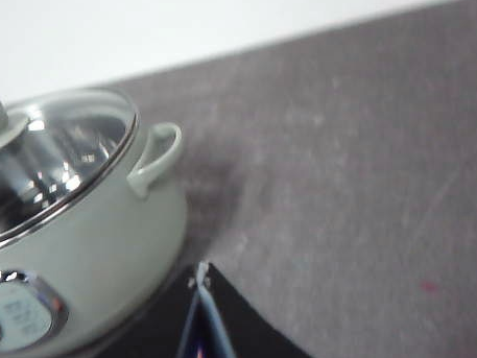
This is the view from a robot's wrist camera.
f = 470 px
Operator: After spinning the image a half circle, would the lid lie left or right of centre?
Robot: Right.
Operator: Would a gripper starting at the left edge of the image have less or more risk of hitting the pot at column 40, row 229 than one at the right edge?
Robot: More.
